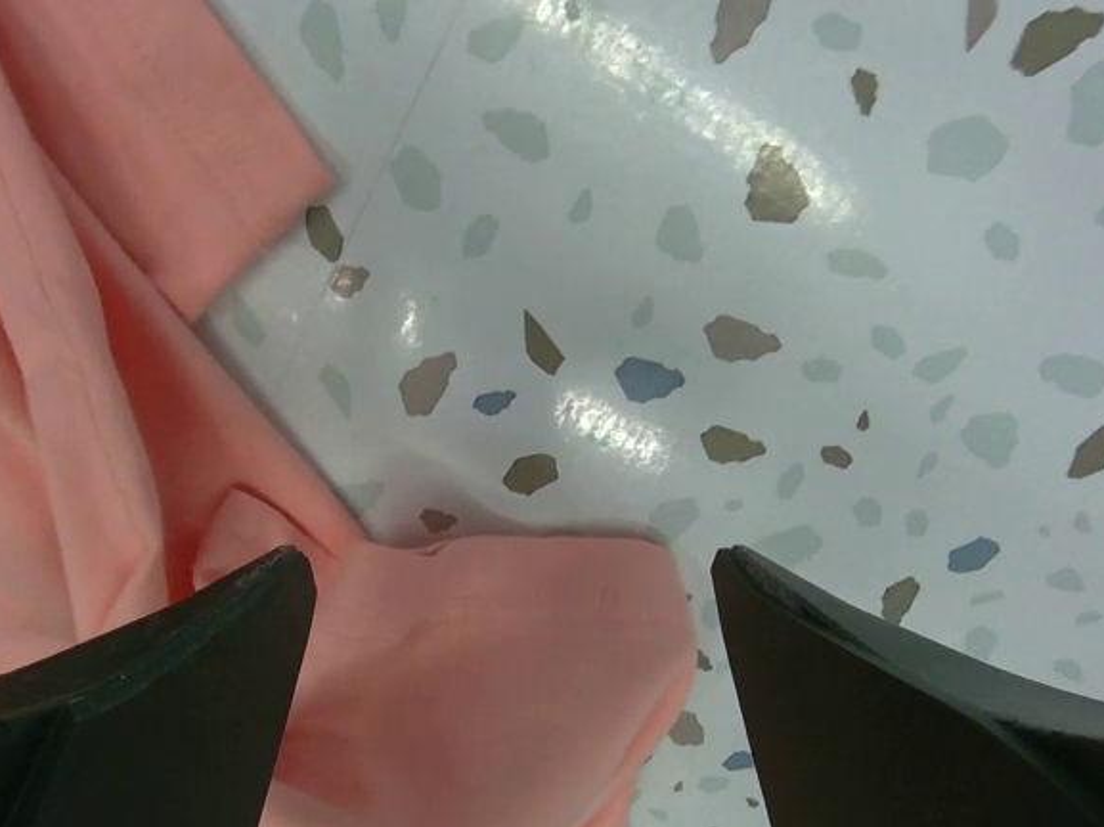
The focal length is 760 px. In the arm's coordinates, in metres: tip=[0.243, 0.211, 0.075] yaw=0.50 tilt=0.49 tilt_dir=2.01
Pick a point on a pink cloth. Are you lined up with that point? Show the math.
Pink cloth: pixel (94, 161)
Spot straight below the gripper: (505, 444)
Gap right in the picture ≈ -0.093 m
Gap up in the picture ≈ 0.075 m
Picture right, in the arm's axes = (cos(yaw), sin(yaw)) = (cos(0.50), sin(0.50)) = (0.878, 0.479)
Picture up, in the arm's axes = (-sin(yaw), cos(yaw)) = (-0.479, 0.878)
Move = gap right · picture right + gap up · picture up = -0.093 · (0.878, 0.479) + 0.075 · (-0.479, 0.878) = (-0.118, 0.021) m
New position = tip + move = (0.243, 0.211) + (-0.118, 0.021) = (0.125, 0.232) m
Length of the move = √((-0.118)² + 0.021²) = 0.120 m
Lined up (within 0.02 m)? 0.120 ≥ 0.02, so no
